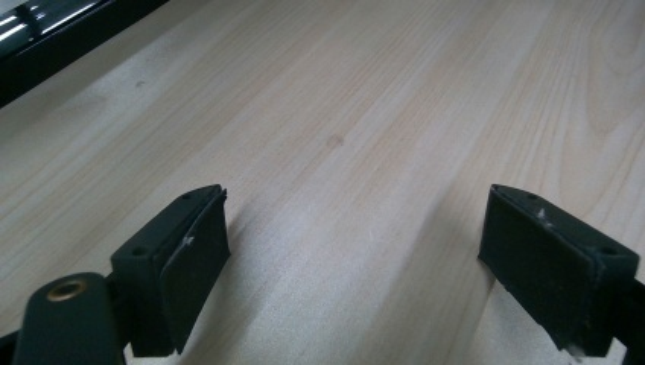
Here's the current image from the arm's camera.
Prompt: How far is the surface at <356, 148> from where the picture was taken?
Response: 12.0 cm.

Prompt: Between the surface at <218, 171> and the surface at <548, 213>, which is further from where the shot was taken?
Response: The surface at <218, 171>.

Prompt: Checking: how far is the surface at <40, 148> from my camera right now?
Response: 11.9 cm.

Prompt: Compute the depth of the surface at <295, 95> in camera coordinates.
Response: 13.2 cm.

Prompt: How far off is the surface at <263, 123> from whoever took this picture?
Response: 12.5 cm.

